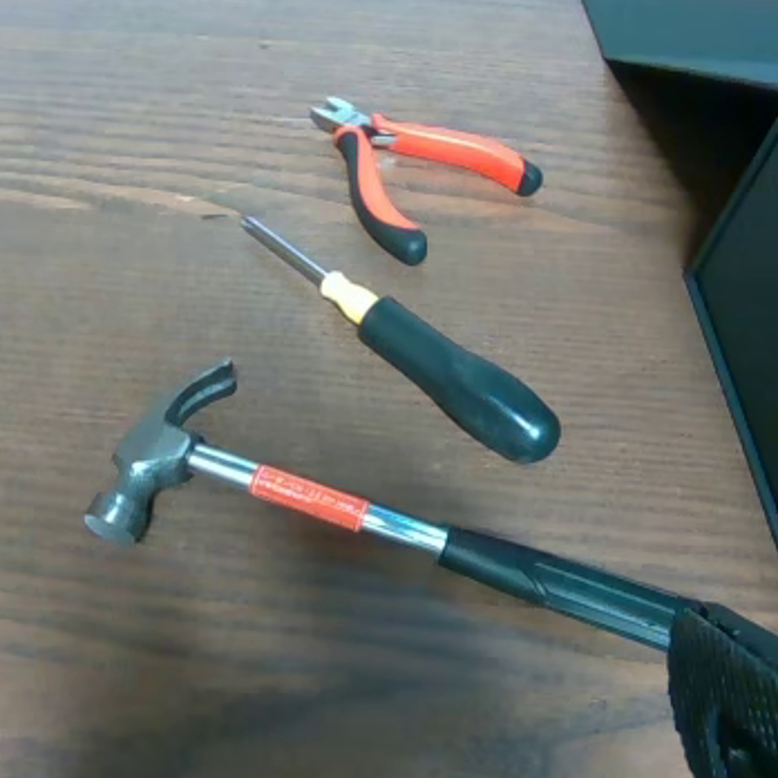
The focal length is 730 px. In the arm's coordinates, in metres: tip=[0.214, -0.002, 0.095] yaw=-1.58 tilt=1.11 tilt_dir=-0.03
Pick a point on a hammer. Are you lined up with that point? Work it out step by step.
Hammer: at (164, 457)
Where the gripper would land if lowered straight down: (307, 775)
Offset right in the picture ≈ -0.045 m
Offset up in the picture ≈ 0.083 m
Picture right, in the arm's axes = (cos(yaw), sin(yaw)) = (cos(-1.58), sin(-1.58)) = (-0.009, -1.000)
Picture up, in the arm's axes = (-sin(yaw), cos(yaw)) = (1.000, -0.009)
Move = offset right · picture right + offset up · picture up = -0.045 · (-0.009, -1.000) + 0.083 · (1.000, -0.009) = (0.083, 0.044) m
Target = tip + move = (0.214, -0.002) + (0.083, 0.044) = (0.297, 0.042) m
Length of the move = √(0.083² + 0.044²) = 0.094 m
Lined up (within 0.02 m)? 0.094 ≥ 0.02, so no
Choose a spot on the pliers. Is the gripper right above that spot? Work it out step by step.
Pliers: at (367, 133)
Where the gripper would land if lowered straight down: (307, 775)
Offset right in the picture ≈ 0.021 m
Offset up in the picture ≈ 0.252 m
Picture right, in the arm's axes = (cos(yaw), sin(yaw)) = (cos(-1.58), sin(-1.58)) = (-0.009, -1.000)
Picture up, in the arm's axes = (-sin(yaw), cos(yaw)) = (1.000, -0.009)
Move = offset right · picture right + offset up · picture up = 0.021 · (-0.009, -1.000) + 0.252 · (1.000, -0.009) = (0.252, -0.023) m
Target = tip + move = (0.214, -0.002) + (0.252, -0.023) = (0.466, -0.025) m
Length of the move = √(0.252² + (-0.023)²) = 0.253 m
Lined up (within 0.02 m)? 0.253 ≥ 0.02, so no
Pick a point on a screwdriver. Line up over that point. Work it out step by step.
Screwdriver: at (477, 392)
Where the gripper would land if lowered straight down: (307, 775)
Offset right in the picture ≈ 0.051 m
Offset up in the picture ≈ 0.107 m
Picture right, in the arm's axes = (cos(yaw), sin(yaw)) = (cos(-1.58), sin(-1.58)) = (-0.009, -1.000)
Picture up, in the arm's axes = (-sin(yaw), cos(yaw)) = (1.000, -0.009)
Move = offset right · picture right + offset up · picture up = 0.051 · (-0.009, -1.000) + 0.107 · (1.000, -0.009) = (0.107, -0.052) m
Target = tip + move = (0.214, -0.002) + (0.107, -0.052) = (0.321, -0.054) m
Length of the move = √(0.107² + (-0.052)²) = 0.119 m
Lined up already (within 0.02 m)? 0.119 ≥ 0.02, so no
